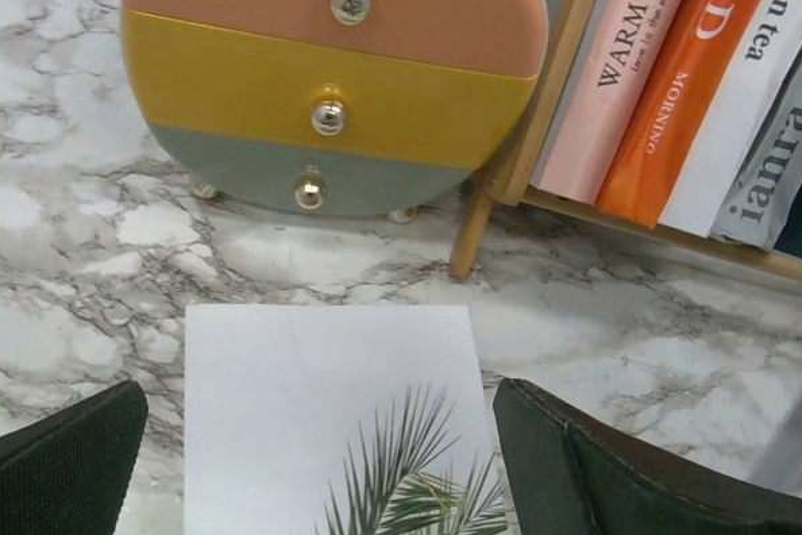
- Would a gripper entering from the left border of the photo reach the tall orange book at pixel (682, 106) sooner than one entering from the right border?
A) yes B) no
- B)
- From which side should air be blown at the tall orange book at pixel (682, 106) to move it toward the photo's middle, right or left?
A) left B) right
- B)
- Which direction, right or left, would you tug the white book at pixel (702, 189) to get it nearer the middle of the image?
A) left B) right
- A)
